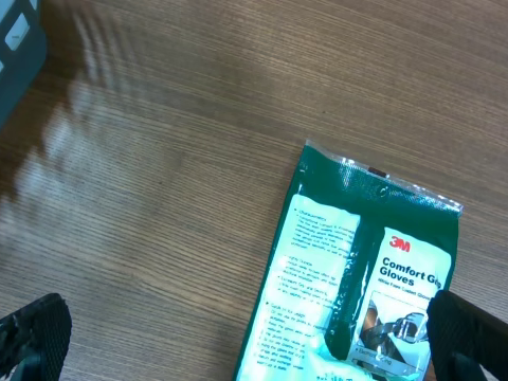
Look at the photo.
fingertips to the green glove pack located at (362, 259) = 165 millimeters
